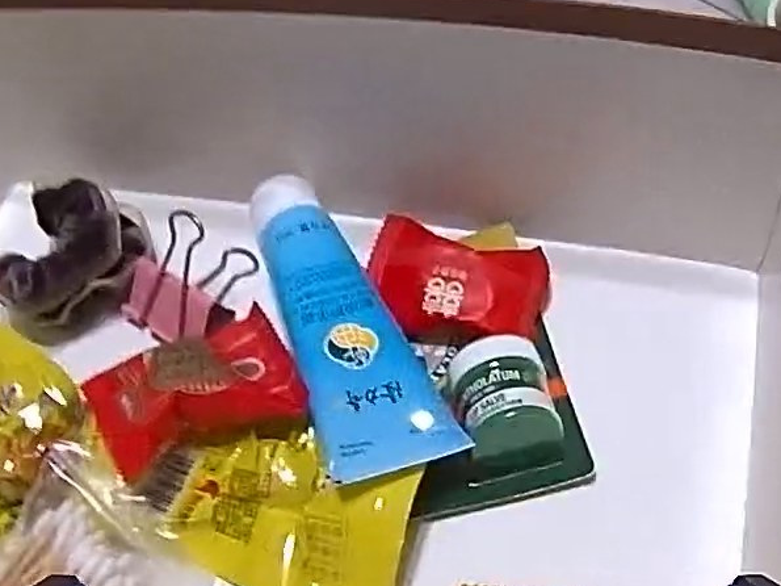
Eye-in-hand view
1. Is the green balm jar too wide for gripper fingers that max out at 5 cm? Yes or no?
No
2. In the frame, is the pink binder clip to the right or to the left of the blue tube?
Left
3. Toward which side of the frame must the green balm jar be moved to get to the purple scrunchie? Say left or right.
Left
